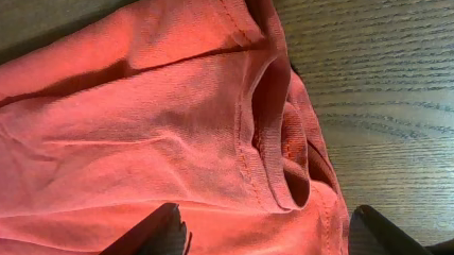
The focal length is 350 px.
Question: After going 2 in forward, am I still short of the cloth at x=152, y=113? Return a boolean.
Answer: True

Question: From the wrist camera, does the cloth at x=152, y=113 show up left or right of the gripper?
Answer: Left

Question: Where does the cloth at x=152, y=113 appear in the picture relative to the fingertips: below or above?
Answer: Above

